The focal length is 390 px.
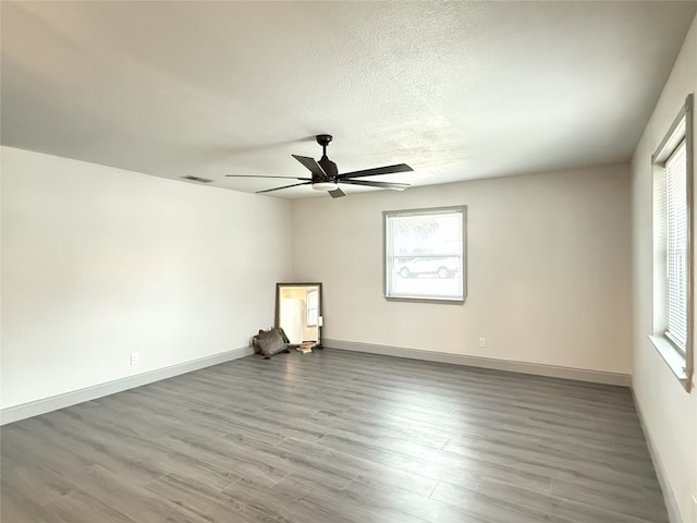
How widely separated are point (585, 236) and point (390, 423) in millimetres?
3227

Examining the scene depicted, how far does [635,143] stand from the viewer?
3674mm

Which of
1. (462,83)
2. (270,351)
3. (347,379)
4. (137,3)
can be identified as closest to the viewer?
(137,3)

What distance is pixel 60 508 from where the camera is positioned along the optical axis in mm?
2369

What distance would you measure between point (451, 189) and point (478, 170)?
821 millimetres

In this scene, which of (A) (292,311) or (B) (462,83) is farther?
(A) (292,311)

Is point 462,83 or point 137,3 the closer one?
point 137,3

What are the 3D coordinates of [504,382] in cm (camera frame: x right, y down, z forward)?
(185, 144, 466)

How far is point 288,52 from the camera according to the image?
204 cm

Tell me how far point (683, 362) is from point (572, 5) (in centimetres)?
188

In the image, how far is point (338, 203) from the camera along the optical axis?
661 cm

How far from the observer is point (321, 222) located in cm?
678

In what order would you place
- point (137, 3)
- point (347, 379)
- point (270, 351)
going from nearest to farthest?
point (137, 3), point (347, 379), point (270, 351)

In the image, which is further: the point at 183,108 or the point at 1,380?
the point at 1,380

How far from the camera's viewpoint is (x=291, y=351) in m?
6.42

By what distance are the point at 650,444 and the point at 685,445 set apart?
1269mm

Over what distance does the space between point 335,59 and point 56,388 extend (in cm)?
417

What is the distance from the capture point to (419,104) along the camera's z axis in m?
2.71

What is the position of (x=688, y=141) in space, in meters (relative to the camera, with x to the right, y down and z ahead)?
(1.61, -0.57, 1.87)

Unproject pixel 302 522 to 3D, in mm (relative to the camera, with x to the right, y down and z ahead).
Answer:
(-258, 1454, 2195)

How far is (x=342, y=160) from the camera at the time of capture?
4.25 meters

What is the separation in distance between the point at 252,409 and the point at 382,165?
295 centimetres

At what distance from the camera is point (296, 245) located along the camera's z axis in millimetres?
7102
